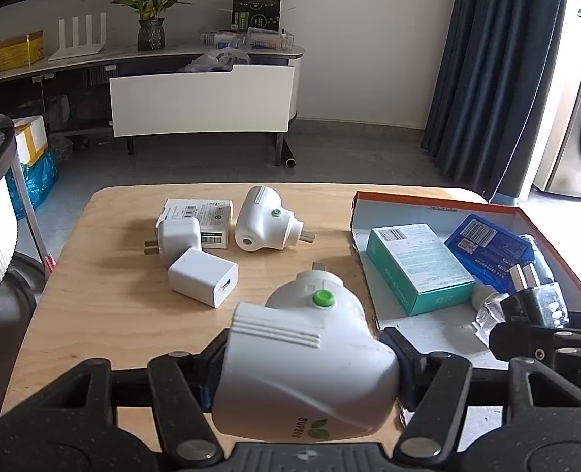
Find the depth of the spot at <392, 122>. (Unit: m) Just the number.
1.75
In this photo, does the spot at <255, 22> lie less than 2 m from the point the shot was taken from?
Yep.
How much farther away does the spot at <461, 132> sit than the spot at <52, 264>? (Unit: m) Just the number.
0.74
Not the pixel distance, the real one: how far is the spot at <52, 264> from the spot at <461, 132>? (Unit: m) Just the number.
1.44
